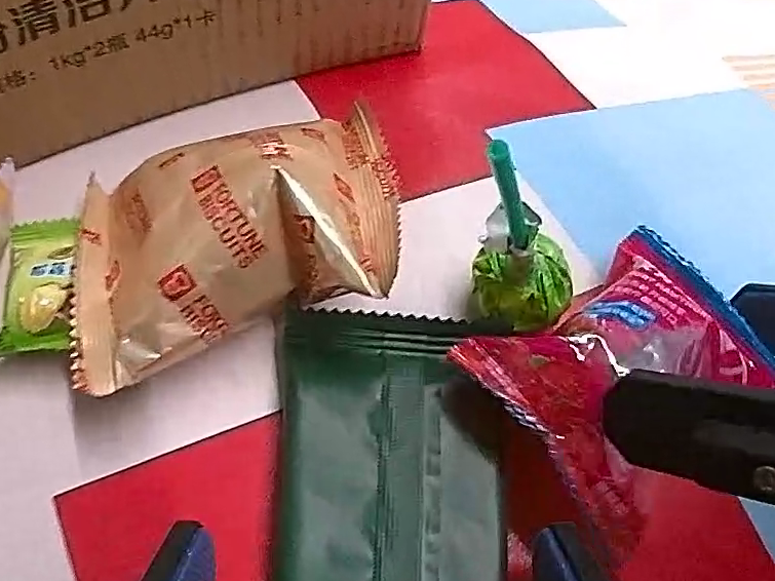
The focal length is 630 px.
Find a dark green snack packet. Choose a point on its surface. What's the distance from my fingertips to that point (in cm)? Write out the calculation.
Where the fingertips would meet: at (372, 537), depth ~ 13.1 cm
Dark green snack packet: at (389, 538), depth ~ 12.1 cm
Forward = object depth - fingertip depth = 12.1 - 13.1 = -1.0 cm
Right of the fingertips ~ 0.3 cm
Down from the fingertips ~ -0.2 cm
Total distance = sqrt(forward**2 + right**2 + down**2) = sqrt((-1.0)**2 + 0.3**2 + (-0.2)**2) = 1.1 cm
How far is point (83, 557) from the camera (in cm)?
12.5
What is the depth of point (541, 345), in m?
0.13
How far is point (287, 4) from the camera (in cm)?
17.0
